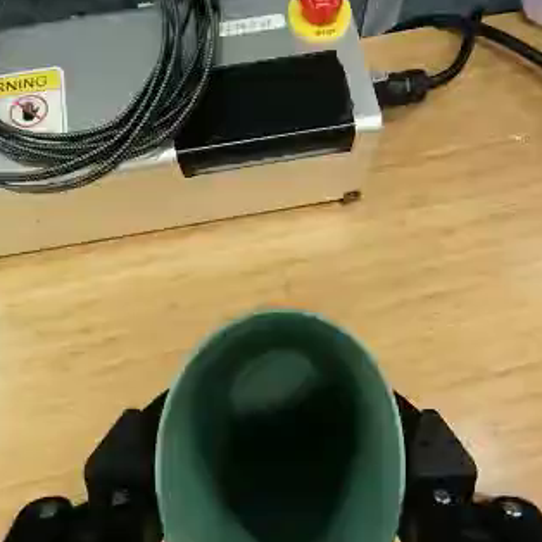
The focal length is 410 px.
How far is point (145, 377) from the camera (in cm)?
34.3
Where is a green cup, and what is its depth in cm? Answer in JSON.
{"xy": [254, 472], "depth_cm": 18.0}
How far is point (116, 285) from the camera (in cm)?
36.2
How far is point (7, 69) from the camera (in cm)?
28.5
